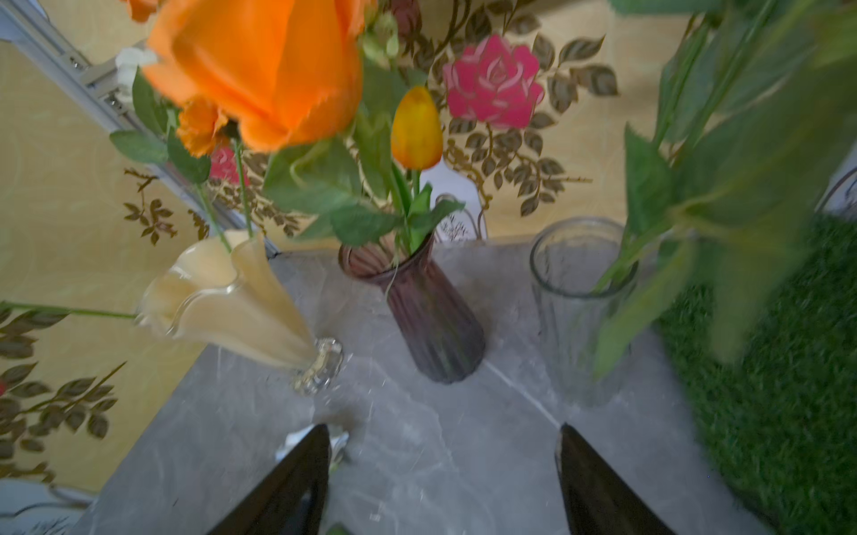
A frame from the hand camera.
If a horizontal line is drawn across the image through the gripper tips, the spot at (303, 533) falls below it.
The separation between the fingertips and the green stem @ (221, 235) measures 398 millimeters.
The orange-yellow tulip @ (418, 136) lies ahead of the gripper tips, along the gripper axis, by 138 millimeters.
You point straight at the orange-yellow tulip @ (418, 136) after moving 14 millimeters to the left and 73 millimeters up.
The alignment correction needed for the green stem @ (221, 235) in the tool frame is 272 millimeters to the left and 43 millimeters down.
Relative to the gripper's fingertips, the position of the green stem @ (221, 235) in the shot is higher.
